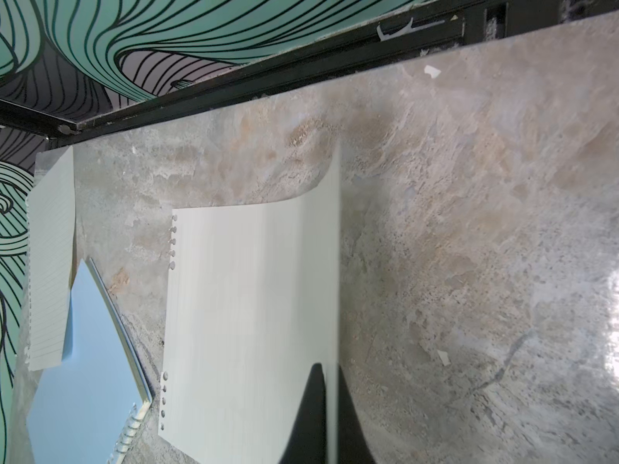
* **the point at (281, 206) depth estimate:** 6.9 inches
* **viewer distance to the point at (549, 395):** 3.9 inches
* **camera range to the point at (430, 189):** 5.1 inches
* **measured depth of the point at (154, 356):** 9.2 inches
* **the point at (425, 426) vs the point at (110, 420) nearer camera:** the point at (425, 426)
* **the point at (524, 163) distance from viewpoint:** 4.3 inches
